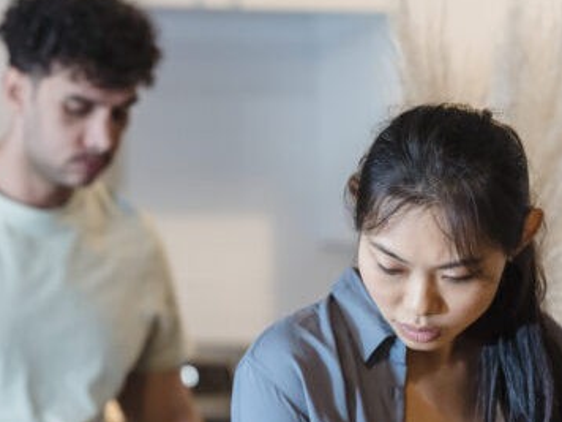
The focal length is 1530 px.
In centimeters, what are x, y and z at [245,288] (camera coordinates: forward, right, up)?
(354, -8, -18)

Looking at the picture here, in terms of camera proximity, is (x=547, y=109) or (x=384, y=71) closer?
(x=547, y=109)

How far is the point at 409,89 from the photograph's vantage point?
2132 millimetres

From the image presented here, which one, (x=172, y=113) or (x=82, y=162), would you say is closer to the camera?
(x=82, y=162)

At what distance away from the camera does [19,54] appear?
6.31 feet

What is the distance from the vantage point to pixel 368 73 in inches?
124

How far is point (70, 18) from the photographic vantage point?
1910mm

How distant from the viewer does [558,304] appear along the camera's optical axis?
80.2 inches

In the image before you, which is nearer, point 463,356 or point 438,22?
point 463,356

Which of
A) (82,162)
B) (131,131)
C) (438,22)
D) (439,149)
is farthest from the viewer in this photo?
(131,131)

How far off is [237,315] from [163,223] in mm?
273

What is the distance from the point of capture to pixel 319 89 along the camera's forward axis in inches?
139

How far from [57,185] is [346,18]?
1318 mm

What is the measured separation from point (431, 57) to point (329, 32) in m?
1.25

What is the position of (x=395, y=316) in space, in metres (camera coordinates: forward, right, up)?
(1.15, 0.09, -0.08)

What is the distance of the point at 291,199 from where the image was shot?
3.56m

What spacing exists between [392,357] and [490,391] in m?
0.10

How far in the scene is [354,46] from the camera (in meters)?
3.22

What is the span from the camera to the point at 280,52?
354 cm

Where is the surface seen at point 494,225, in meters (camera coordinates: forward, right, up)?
(1.16, 0.16, -0.01)

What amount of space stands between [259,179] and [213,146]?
13 centimetres

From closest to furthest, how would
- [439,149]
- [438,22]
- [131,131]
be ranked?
1. [439,149]
2. [438,22]
3. [131,131]

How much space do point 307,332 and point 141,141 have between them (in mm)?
2349
